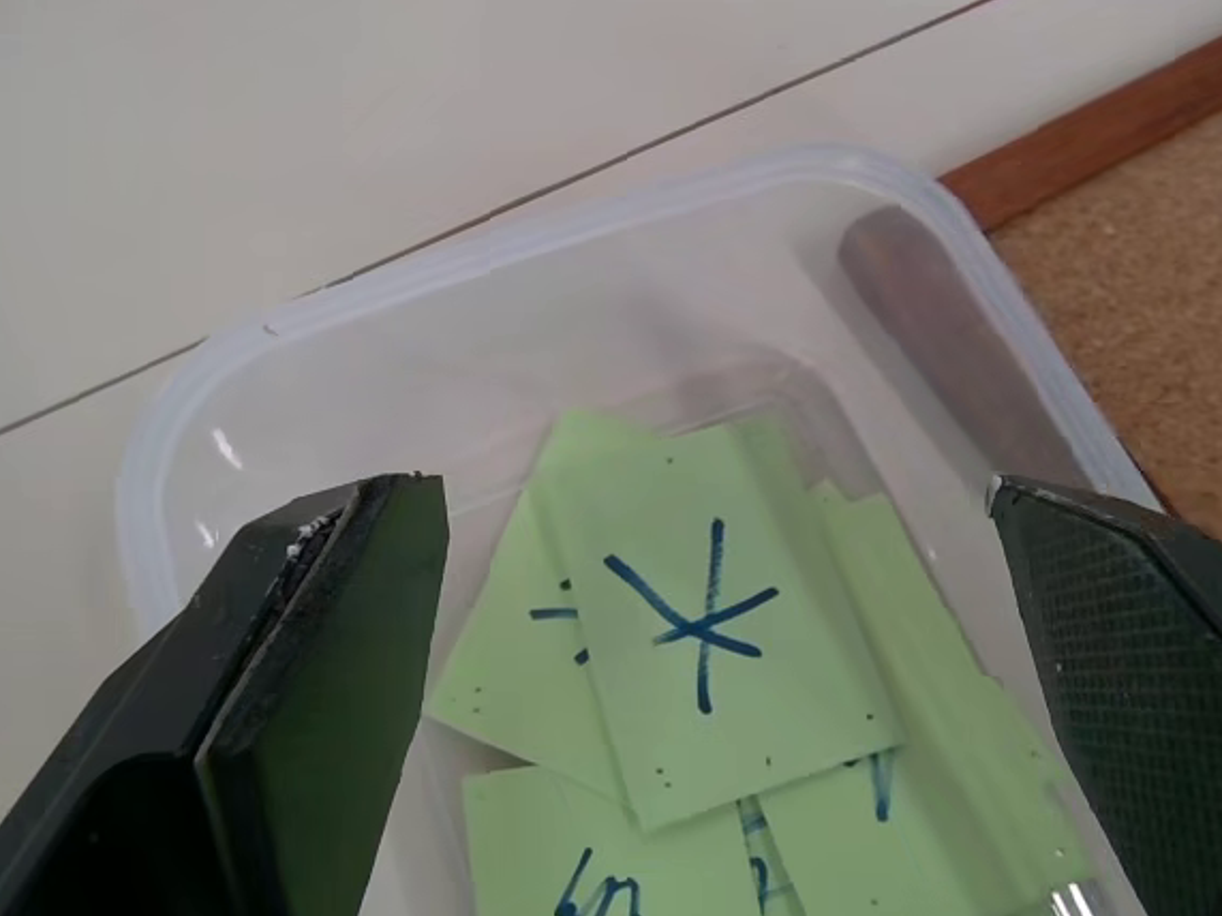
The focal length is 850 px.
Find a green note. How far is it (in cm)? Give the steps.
Location: (568, 874)
Edges: (471, 859), (745, 859)
Apparent size = 745 - 471 = 274 px
Physical size ~ 4.9 cm
Distance from the camera = focal length * physical size / apparent size = 850 * 4.9 / 274 = 15.2 cm
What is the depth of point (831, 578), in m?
0.165
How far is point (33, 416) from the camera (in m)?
0.185
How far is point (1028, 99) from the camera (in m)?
0.217
